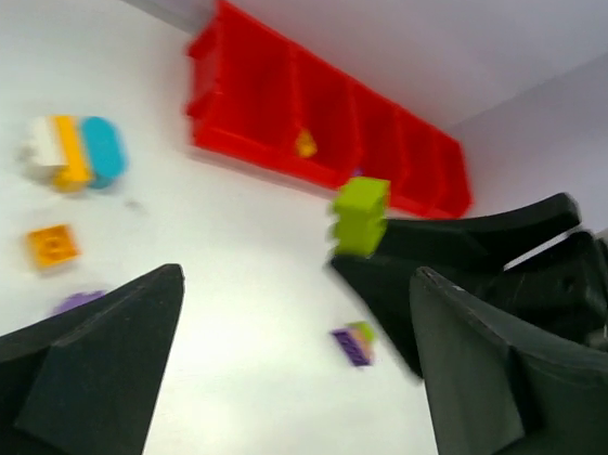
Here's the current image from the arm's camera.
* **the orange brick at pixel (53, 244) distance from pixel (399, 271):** 11.7 in
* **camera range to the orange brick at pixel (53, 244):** 14.1 in
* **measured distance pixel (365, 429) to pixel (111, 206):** 17.0 in
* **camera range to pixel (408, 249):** 9.8 in
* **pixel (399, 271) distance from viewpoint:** 8.3 in
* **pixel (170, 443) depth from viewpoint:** 15.5 in
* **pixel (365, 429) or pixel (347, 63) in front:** pixel (365, 429)
